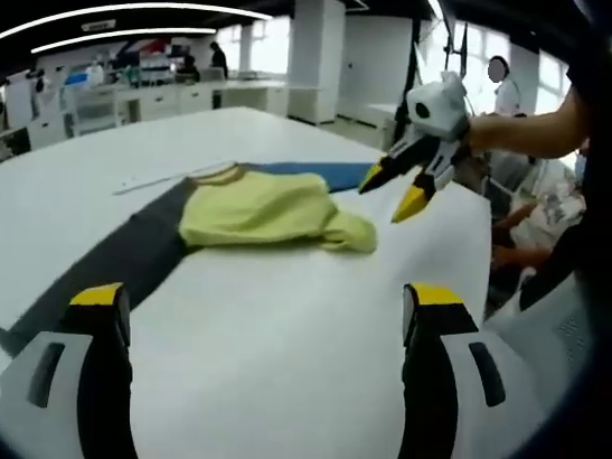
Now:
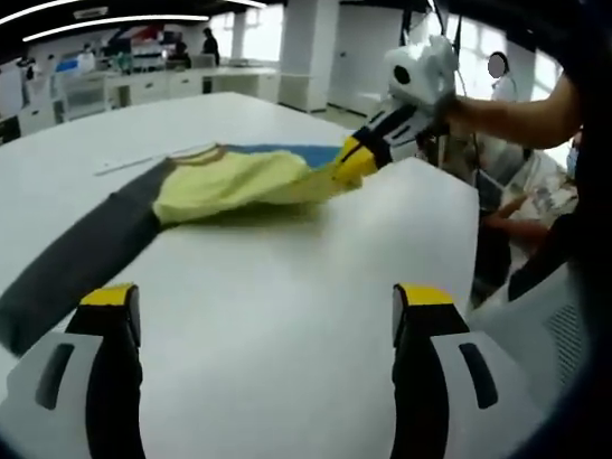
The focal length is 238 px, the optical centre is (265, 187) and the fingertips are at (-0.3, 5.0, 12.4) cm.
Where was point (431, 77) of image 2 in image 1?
[446, 109]
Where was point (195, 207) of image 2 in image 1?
[221, 230]
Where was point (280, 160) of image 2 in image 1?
[302, 181]
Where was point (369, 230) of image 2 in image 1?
[386, 243]
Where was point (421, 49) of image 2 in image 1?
[436, 86]
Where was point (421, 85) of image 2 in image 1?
[438, 117]
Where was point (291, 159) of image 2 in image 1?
[313, 180]
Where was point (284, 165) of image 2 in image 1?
[307, 185]
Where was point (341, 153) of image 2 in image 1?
[366, 178]
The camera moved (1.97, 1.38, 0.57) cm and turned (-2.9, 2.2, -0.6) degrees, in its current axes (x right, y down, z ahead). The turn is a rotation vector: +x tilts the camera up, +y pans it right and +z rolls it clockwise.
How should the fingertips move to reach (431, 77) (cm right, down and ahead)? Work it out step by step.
Same point in image 1: (446, 109)
Lens distortion: too large to triangulate
Estimated depth ≈ 17.8 cm
Right of the camera ≈ 16.8 cm
Down from the camera ≈ -11.1 cm
Offset = (right, down, depth) - fingertips = (16.8, -11.1, 17.8) - (-0.3, 5.0, 12.4) = (17.1, -16.1, 5.4) cm
Would closing now pinch that exact spot? no
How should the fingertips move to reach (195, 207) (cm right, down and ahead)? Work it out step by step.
Same point in image 1: (221, 230)
Lens distortion: too large to triangulate
Estimated depth ≈ 28.8 cm
Right of the camera ≈ -8.7 cm
Down from the camera ≈ 2.5 cm
Offset = (right, down, depth) - fingertips = (-8.7, 2.5, 28.8) - (-0.3, 5.0, 12.4) = (-8.4, -2.5, 16.4) cm
Would closing now pinch that exact spot? no
